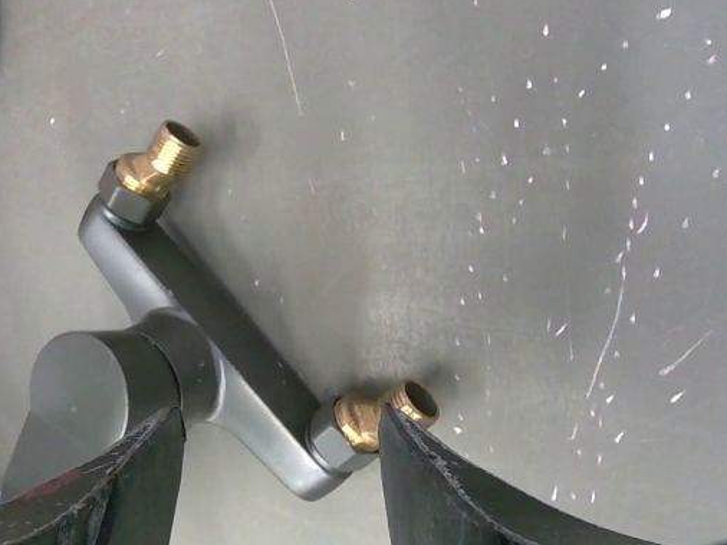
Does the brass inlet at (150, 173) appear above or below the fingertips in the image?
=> The brass inlet at (150, 173) appears above the fingertips in the image.
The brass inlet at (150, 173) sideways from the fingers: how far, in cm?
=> That's 5.8 cm to the left.
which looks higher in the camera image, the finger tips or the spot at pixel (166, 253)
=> In the camera image, the spot at pixel (166, 253) appears higher than the finger tips.
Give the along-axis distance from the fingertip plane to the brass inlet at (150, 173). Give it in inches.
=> 5.0 in along the approach axis.
